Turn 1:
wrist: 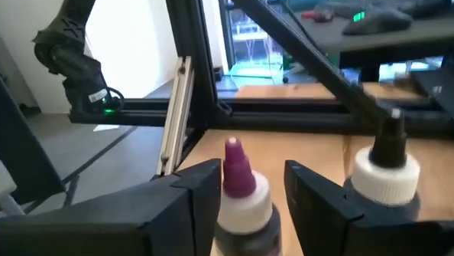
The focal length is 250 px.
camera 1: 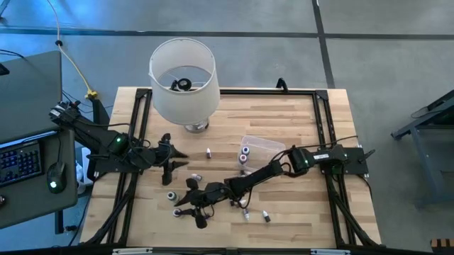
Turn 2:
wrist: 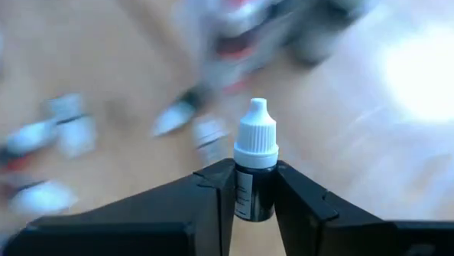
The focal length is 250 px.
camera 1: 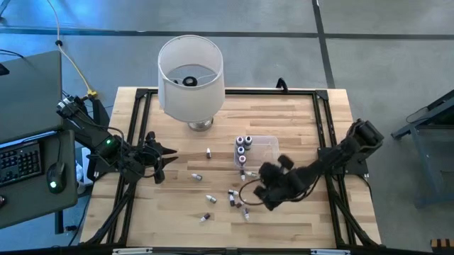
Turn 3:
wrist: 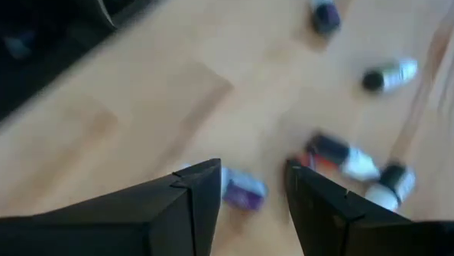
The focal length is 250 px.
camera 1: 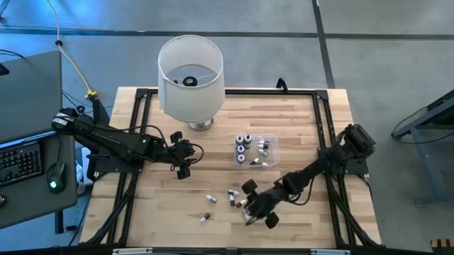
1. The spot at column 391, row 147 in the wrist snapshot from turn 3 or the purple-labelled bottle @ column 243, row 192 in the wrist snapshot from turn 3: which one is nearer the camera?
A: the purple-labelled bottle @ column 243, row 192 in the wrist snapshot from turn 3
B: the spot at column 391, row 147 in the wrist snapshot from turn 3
A
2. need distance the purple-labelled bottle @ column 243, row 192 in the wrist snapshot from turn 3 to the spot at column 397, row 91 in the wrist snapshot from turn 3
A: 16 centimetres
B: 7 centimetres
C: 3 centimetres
A
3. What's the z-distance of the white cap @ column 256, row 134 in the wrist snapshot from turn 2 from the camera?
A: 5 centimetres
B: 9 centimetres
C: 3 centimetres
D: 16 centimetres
B
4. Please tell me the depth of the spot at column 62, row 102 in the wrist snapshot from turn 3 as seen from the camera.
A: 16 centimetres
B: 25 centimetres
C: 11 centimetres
A
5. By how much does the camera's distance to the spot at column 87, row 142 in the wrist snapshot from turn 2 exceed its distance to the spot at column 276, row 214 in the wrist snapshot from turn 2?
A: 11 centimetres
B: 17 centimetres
A
